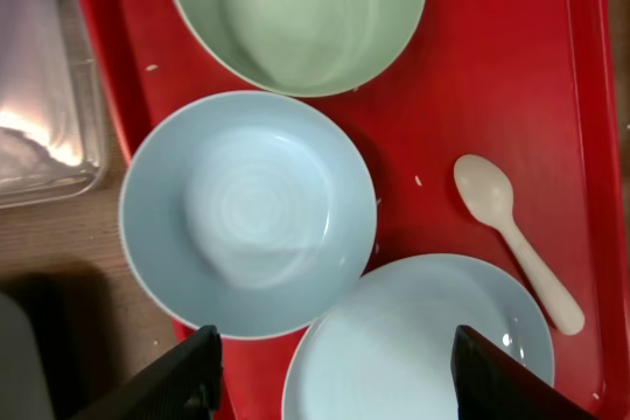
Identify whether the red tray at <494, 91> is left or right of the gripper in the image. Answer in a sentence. To grasp the red tray at <494, 91>, the jaws have to slide right.
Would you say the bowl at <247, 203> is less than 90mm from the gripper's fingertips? No.
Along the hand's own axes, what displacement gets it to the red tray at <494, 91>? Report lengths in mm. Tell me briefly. Move 100mm right, 34mm up and 184mm forward.
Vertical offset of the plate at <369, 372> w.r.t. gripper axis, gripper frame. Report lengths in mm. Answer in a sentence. Viewed through the wrist-mounted camera, the plate at <369, 372> is displaced vertically from the gripper's boresight by 136mm down.
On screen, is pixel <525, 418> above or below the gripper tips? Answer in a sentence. Pixel <525, 418> appears below the gripper tips in the shot.
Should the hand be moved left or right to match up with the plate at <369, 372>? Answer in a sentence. The side of the gripper that the plate at <369, 372> is on is the right.
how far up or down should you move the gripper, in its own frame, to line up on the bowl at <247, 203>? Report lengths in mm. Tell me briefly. Move the gripper 22mm down.
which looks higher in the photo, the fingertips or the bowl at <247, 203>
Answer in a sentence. In the photo, the bowl at <247, 203> appears higher than the fingertips.
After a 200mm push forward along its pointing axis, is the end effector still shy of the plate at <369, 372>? No.
